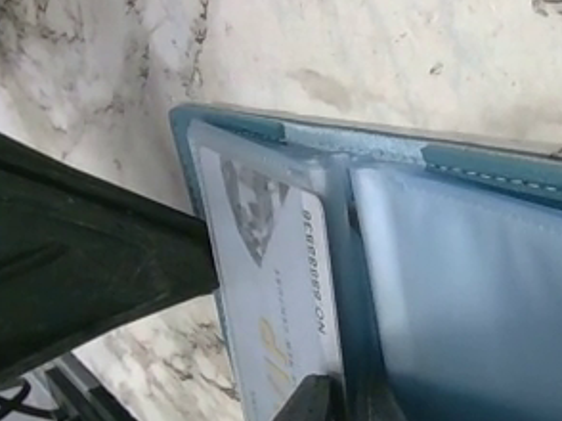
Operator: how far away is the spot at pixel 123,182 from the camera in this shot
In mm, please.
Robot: 265 mm
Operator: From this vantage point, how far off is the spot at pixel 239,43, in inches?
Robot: 6 in
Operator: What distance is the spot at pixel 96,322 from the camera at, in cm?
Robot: 19 cm
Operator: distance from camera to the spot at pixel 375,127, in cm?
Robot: 13 cm
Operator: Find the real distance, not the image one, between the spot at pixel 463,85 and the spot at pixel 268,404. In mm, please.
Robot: 108 mm
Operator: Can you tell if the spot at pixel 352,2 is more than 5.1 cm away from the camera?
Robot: yes
